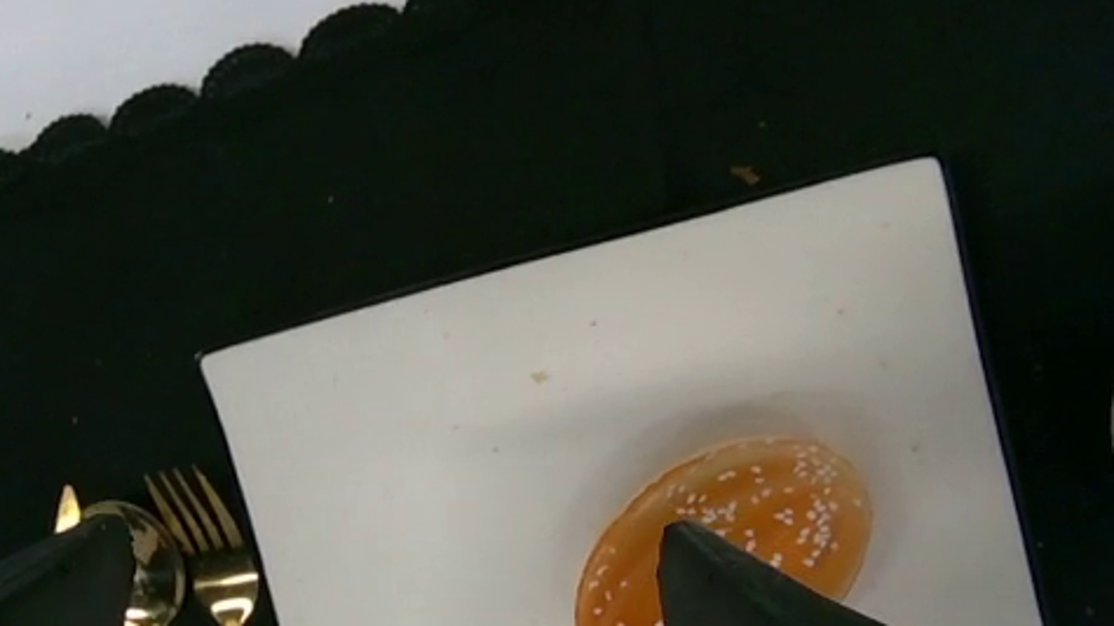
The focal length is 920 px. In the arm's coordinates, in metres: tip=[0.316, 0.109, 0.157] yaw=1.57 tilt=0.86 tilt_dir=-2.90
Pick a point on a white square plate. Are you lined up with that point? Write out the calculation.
White square plate: pixel (453, 573)
Where the gripper would land if it went straight down: (524, 470)
Error right in the picture: about -0.022 m
Error up in the picture: about -0.032 m
Picture right, in the arm's axes = (cos(yaw), sin(yaw)) = (cos(1.57), sin(1.57)) = (0.001, 1.000)
Picture up, in the arm's axes = (-sin(yaw), cos(yaw)) = (-1.000, 0.001)
Move = error right * picture right + error up * picture up = -0.022 * (0.001, 1.000) + (-0.032) * (-1.000, 0.001) = (0.032, -0.022) m
New position = tip + move = (0.316, 0.109) + (0.032, -0.022) = (0.348, 0.087) m
Length of the move = sqrt(0.032^2 + (-0.022)^2) = 0.039 m
Lined up (within 0.02 m)? 0.039 >= 0.02, so no
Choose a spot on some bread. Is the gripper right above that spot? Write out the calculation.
Bread: pixel (763, 495)
Where the gripper would land if it went straight down: (524, 470)
Error right in the picture: about 0.064 m
Error up in the picture: about -0.002 m
Picture right, in the arm's axes = (cos(yaw), sin(yaw)) = (cos(1.57), sin(1.57)) = (0.001, 1.000)
Picture up, in the arm's axes = (-sin(yaw), cos(yaw)) = (-1.000, 0.001)
Move = error right * picture right + error up * picture up = 0.064 * (0.001, 1.000) + (-0.002) * (-1.000, 0.001) = (0.002, 0.064) m
New position = tip + move = (0.316, 0.109) + (0.002, 0.064) = (0.318, 0.173) m
Length of the move = sqrt(0.002^2 + 0.064^2) = 0.064 m
Lined up (within 0.02 m)? 0.064 >= 0.02, so no
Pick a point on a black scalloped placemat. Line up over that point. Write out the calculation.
Black scalloped placemat: pixel (362, 172)
Where the gripper would land if it went straight down: (524, 470)
Error right in the picture: about -0.053 m
Error up in the picture: about 0.091 m
Picture right, in the arm's axes = (cos(yaw), sin(yaw)) = (cos(1.57), sin(1.57)) = (0.001, 1.000)
Picture up, in the arm's axes = (-sin(yaw), cos(yaw)) = (-1.000, 0.001)
Move = error right * picture right + error up * picture up = -0.053 * (0.001, 1.000) + 0.091 * (-1.000, 0.001) = (-0.091, -0.053) m
New position = tip + move = (0.316, 0.109) + (-0.091, -0.053) = (0.225, 0.056) m
Length of the move = sqrt((-0.091)^2 + (-0.053)^2) = 0.105 m
Already lined up (within 0.02 m)? 0.105 >= 0.02, so no
